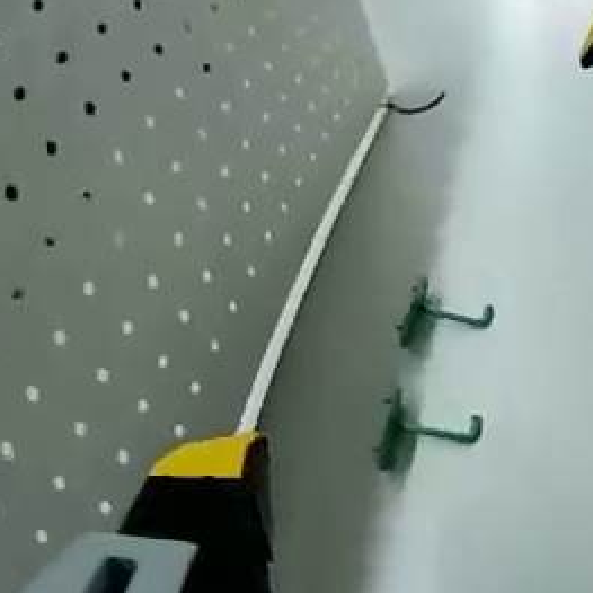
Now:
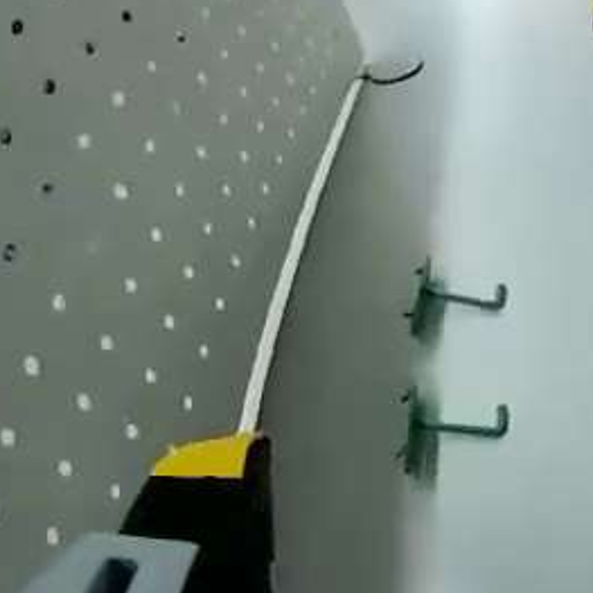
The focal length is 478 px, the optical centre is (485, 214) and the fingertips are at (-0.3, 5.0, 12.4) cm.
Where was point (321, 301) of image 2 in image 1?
[327, 314]
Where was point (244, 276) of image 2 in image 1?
[258, 284]
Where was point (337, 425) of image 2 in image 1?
[327, 423]
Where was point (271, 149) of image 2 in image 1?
[291, 172]
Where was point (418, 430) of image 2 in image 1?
[397, 431]
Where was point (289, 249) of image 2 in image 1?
[303, 263]
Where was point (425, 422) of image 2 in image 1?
[404, 425]
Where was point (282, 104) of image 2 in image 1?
[305, 130]
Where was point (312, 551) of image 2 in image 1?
[298, 549]
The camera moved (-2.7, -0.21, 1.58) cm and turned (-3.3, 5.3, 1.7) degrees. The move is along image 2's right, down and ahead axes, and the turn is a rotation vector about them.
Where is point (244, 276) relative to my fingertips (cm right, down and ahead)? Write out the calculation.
Same point in image 1: (258, 284)
Lens distortion: large, but it has little effect on this depth
Without the rotation = (258, 284) rotated by (3.3, -5.3, -1.7) degrees = (205, 267)
Parallax in x = 205 - 244 = -39 px
Pixels from centre = 205 - 485 = -280 px
Depth = (focal length · move right - pixels from centre · move ahead) / parallax = (478 · (-2.7) - (-280) · 1.58) / (-39) = (-1290.6 - (-442.4)) / (-39) = -848.2 / (-39) = 21.7 cm
Right of the camera ≈ -12.1 cm
Down from the camera ≈ 3.1 cm
Offset = (right, down, depth) - fingertips = (-12.1, 3.1, 21.7) - (-0.3, 5.0, 12.4) = (-11.8, -1.9, 9.3) cm
Between the fingers? no
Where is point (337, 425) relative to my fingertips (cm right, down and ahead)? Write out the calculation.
Same point in image 1: (327, 423)
Lens distortion: large, but it has little effect on this depth
Without the rotation = (327, 423) rotated by (3.3, -5.3, -1.7) degrees = (287, 403)
Parallax in x = 287 - 337 = -50 px
Pixels from centre = 287 - 485 = -198 px
Depth = (focal length · move right - pixels from centre · move ahead) / parallax = (478 · (-2.7) - (-198) · 1.58) / (-50) = (-1290.6 - (-312.84)) / (-50) = -977.76 / (-50) = 19.6 cm
Right of the camera ≈ -6.8 cm
Down from the camera ≈ 9.6 cm
Offset = (right, down, depth) - fingertips = (-6.8, 9.6, 19.6) - (-0.3, 5.0, 12.4) = (-6.5, 4.6, 7.2) cm
Between the fingers? no
